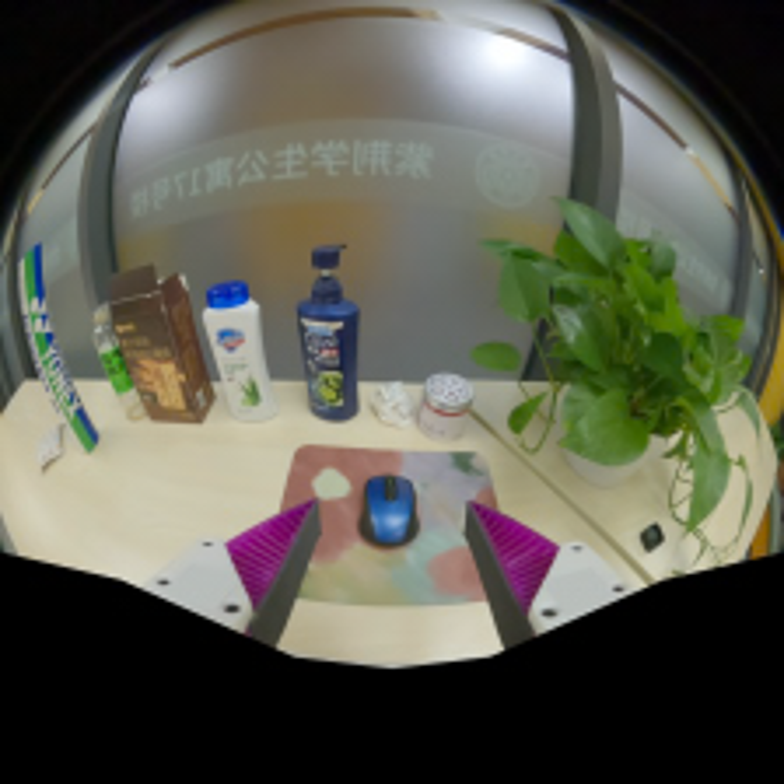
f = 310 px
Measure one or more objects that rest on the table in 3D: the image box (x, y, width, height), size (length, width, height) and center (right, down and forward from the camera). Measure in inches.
- crumpled white tissue: [371, 382, 42, 45]; [2.3, 2.1, 1.4]; [0.0, 0.9, 17.8] in

